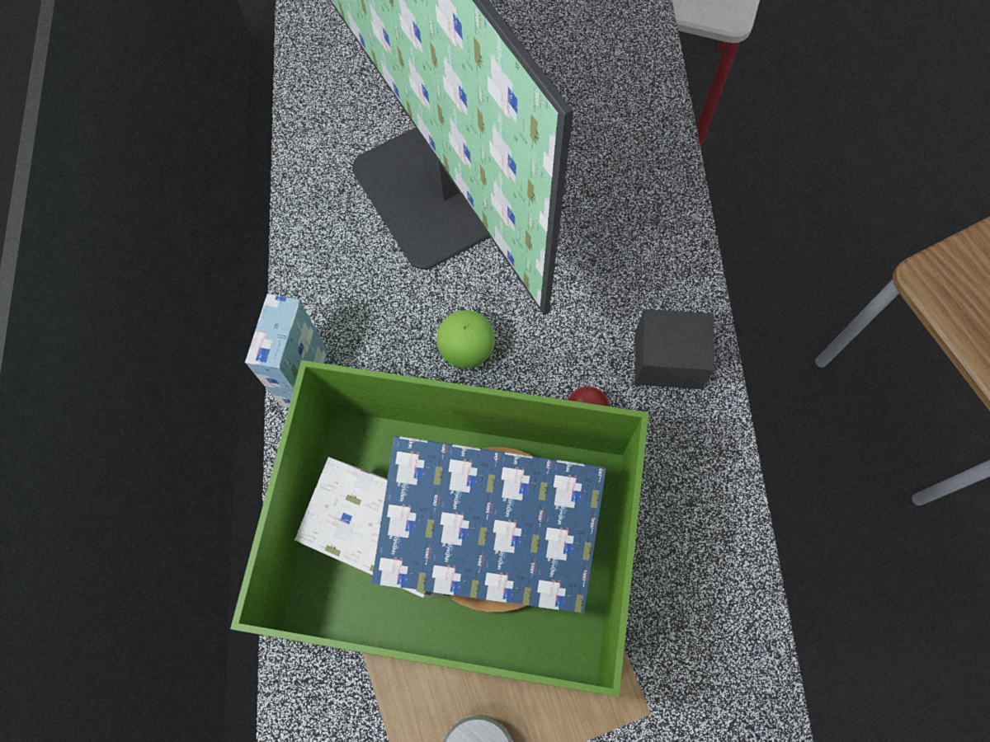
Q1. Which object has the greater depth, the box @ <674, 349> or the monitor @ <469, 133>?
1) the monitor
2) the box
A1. 2)

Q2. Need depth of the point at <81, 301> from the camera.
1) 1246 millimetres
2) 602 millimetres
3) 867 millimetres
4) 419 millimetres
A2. 1)

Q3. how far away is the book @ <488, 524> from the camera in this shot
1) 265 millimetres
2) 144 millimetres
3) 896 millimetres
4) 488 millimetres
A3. 3)

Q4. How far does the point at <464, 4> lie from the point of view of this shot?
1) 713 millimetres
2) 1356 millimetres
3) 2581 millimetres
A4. 1)

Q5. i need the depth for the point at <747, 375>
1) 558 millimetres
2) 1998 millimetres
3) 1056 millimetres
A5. 2)

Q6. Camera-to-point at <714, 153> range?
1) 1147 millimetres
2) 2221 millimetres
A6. 2)

